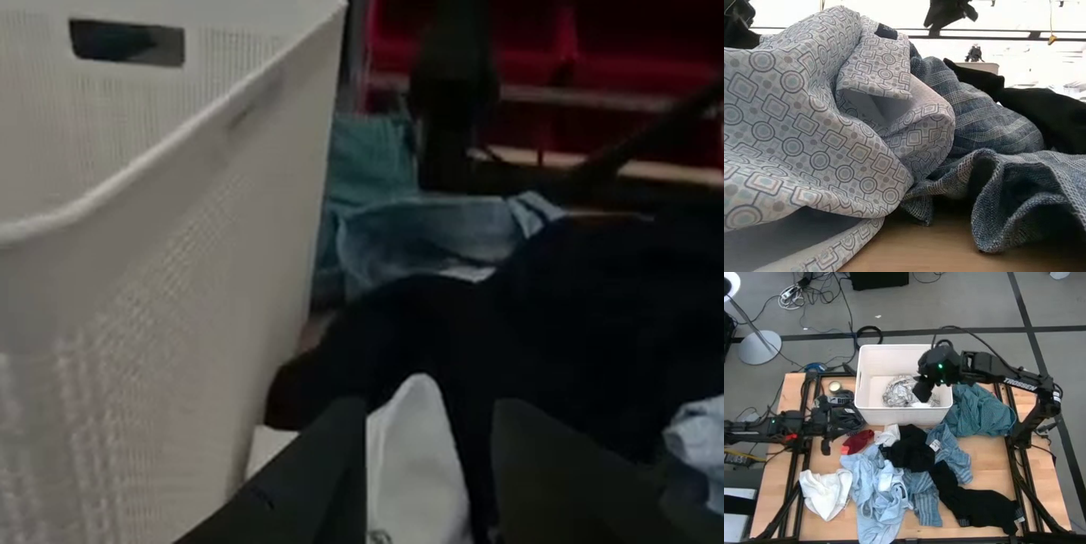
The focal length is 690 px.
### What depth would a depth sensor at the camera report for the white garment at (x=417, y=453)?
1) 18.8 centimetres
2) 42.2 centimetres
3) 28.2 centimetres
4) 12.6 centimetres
3

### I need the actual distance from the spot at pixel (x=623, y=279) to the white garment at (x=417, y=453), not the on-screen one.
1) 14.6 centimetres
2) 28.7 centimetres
1

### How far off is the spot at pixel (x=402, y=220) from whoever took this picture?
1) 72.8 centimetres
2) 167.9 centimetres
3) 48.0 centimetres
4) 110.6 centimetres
3

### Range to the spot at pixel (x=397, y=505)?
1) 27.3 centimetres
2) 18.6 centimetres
1

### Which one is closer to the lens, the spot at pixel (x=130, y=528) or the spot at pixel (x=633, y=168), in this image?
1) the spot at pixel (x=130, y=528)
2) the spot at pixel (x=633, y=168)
1

